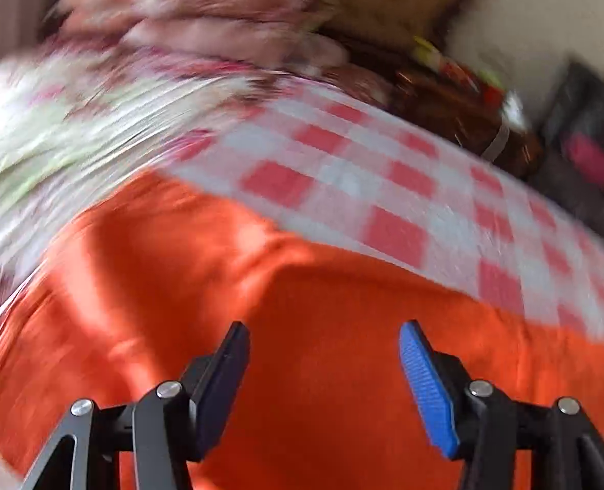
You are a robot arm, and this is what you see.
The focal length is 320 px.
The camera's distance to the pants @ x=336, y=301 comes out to 16.5cm.
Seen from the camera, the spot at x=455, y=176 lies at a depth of 32.4cm.
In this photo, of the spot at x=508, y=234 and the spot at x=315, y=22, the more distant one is the spot at x=315, y=22.
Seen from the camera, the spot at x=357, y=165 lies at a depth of 28.7cm.
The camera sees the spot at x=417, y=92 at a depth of 79.0cm.
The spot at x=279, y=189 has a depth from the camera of 23.8cm.
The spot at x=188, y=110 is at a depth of 52.1cm.
